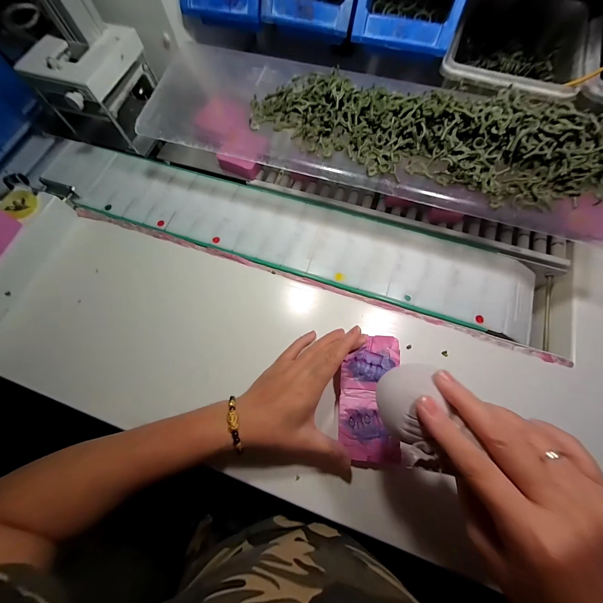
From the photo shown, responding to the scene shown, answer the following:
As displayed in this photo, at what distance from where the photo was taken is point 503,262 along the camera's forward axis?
0.368 meters

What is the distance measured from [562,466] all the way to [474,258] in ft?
0.898

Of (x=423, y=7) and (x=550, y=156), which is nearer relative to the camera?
(x=550, y=156)

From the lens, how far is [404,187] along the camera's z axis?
30.9cm

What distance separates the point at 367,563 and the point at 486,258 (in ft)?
1.247

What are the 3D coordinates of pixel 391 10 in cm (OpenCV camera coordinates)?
(12.0, -38.5, 35.0)

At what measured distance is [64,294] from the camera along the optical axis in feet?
1.169

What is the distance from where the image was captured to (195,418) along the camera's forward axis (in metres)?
0.267

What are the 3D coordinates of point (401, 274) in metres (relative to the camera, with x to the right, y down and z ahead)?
(0.140, -0.037, 0.370)

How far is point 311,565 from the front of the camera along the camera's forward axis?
8.76 inches

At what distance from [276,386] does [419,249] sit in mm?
272

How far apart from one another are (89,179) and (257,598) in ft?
1.932

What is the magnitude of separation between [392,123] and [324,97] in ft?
0.289

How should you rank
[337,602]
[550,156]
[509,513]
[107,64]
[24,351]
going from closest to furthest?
[509,513] < [337,602] < [550,156] < [24,351] < [107,64]

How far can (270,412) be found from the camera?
0.865ft

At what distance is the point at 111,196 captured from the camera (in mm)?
434

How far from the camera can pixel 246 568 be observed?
8.38 inches

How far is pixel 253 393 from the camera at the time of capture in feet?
0.943

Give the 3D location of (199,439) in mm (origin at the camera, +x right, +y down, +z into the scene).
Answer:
(-99, 134, 256)

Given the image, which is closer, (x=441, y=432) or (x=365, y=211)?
(x=441, y=432)

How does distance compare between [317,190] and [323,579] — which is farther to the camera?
[317,190]

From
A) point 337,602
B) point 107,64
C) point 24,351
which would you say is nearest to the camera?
point 337,602

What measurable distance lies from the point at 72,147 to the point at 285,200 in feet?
1.299
